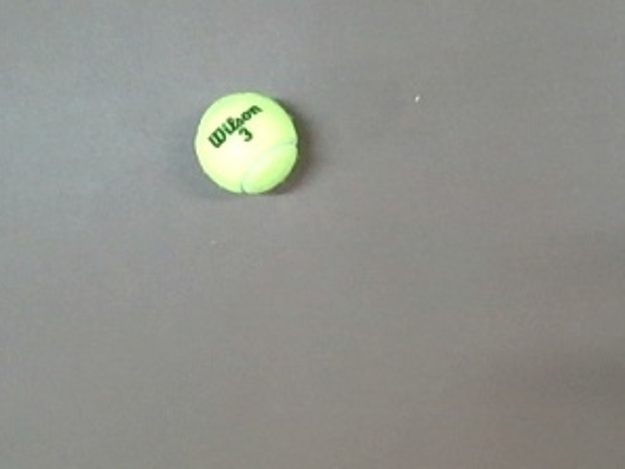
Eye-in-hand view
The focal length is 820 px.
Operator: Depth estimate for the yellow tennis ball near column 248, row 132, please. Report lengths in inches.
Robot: Close to 21.4 inches.
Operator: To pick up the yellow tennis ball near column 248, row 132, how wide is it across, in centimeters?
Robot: I'd put it at 6.8 centimeters.
